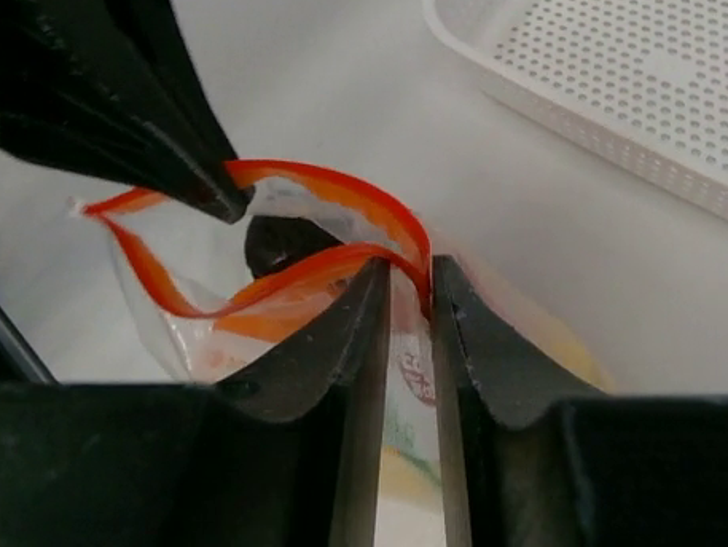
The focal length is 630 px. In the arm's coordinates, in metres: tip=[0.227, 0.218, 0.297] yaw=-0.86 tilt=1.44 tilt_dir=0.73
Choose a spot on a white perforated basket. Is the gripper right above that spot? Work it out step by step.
White perforated basket: at (720, 32)
Where the gripper would land: (508, 456)
Error right in the image ≈ 0.195 m
Error up in the image ≈ 0.303 m
Image right, in the arm's axes = (cos(yaw), sin(yaw)) = (cos(-0.86), sin(-0.86)) = (0.652, -0.758)
Image up, in the arm's axes = (-sin(yaw), cos(yaw)) = (0.758, 0.652)
Move = error right × image right + error up × image up = 0.195 × (0.652, -0.758) + 0.303 × (0.758, 0.652) = (0.357, 0.050) m
New position = tip + move = (0.227, 0.218) + (0.357, 0.050) = (0.584, 0.268) m
Distance to move = √(0.357² + 0.050²) = 0.360 m
Lined up (within 0.02 m)? 0.360 ≥ 0.02, so no
